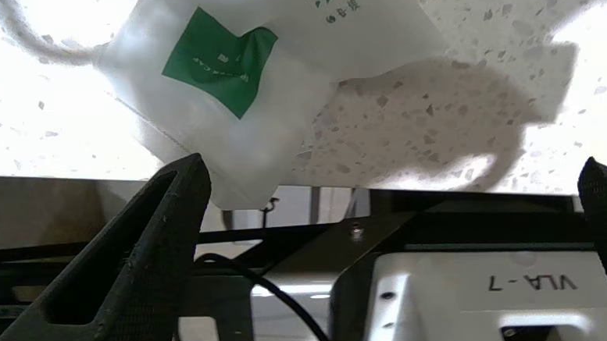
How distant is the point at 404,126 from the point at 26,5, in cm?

around 11.8 cm

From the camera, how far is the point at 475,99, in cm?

around 16.8 cm

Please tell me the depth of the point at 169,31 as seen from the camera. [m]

around 0.143 m

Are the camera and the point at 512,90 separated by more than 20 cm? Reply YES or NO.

NO

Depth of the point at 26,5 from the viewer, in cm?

around 15.4 cm

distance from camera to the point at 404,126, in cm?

around 17.6 cm

